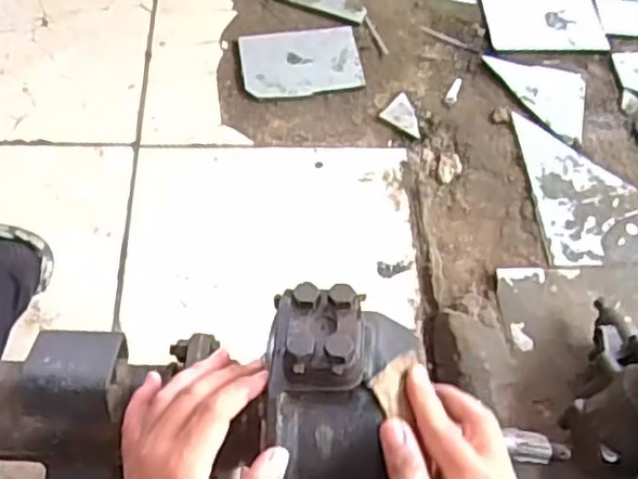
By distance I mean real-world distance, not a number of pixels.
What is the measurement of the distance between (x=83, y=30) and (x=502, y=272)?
0.75 metres

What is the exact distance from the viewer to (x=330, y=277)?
3.068 feet

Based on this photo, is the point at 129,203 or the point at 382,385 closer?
the point at 382,385

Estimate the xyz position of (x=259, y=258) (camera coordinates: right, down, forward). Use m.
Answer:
(-0.081, 0.026, 0.960)

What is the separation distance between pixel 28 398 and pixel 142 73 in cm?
71.4

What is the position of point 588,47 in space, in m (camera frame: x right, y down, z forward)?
(0.427, -0.306, 1.165)

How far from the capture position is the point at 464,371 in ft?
2.87

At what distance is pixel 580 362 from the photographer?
0.88 metres

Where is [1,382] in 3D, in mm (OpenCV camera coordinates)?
(-238, 107, 521)

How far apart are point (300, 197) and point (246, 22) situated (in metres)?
0.35

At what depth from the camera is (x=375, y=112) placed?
109.3 cm

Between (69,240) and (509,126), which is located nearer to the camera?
(69,240)

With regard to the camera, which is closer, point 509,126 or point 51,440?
point 51,440

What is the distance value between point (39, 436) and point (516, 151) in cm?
78.4

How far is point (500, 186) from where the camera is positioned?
103.3 centimetres

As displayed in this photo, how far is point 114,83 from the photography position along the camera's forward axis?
3.558 feet

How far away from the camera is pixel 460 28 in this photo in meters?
1.19

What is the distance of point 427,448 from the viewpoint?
1.531 ft

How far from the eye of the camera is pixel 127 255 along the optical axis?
3.103ft

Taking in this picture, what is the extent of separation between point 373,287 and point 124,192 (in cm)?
37.3

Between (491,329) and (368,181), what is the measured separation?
0.892 ft

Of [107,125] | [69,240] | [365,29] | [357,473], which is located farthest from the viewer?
[365,29]

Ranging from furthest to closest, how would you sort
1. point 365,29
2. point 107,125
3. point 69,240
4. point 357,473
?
point 365,29
point 107,125
point 69,240
point 357,473
